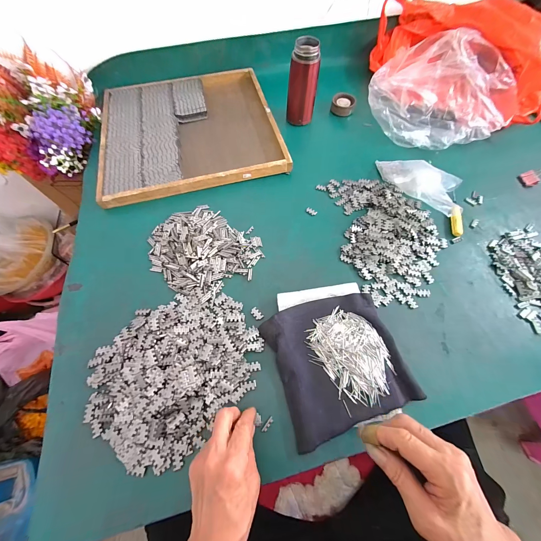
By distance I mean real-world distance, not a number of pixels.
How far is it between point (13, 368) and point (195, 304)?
0.914 meters

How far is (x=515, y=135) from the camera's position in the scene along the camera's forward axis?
22.65 inches

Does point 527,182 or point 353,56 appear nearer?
point 527,182

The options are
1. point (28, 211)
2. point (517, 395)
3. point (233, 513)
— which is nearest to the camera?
point (233, 513)

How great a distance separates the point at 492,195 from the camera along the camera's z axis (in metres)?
0.506

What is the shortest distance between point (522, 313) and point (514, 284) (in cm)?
5.1

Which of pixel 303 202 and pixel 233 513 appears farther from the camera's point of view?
pixel 303 202

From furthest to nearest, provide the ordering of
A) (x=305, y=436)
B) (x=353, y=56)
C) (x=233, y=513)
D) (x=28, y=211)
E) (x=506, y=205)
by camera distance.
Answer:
(x=28, y=211), (x=353, y=56), (x=506, y=205), (x=305, y=436), (x=233, y=513)

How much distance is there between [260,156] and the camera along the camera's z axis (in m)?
0.564

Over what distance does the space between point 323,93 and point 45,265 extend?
1.043 meters

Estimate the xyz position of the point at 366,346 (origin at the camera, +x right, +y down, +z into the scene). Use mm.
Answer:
(141, 112, 361)

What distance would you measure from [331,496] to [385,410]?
0.757ft

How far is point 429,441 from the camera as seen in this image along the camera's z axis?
23.2cm

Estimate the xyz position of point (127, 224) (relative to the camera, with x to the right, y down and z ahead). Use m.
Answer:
(-0.300, -0.097, 0.511)

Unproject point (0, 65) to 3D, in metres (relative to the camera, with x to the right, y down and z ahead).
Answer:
(-0.576, -0.437, 0.520)

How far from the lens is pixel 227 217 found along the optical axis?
0.484 m

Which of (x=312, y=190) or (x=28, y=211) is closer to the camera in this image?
(x=312, y=190)

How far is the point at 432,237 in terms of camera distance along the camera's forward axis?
458 millimetres

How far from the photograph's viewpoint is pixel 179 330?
36.0cm

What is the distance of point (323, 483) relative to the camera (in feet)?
1.408

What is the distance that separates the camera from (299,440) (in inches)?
12.49

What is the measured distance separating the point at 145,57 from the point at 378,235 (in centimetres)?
76.6

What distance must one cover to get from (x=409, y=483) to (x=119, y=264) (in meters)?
0.538
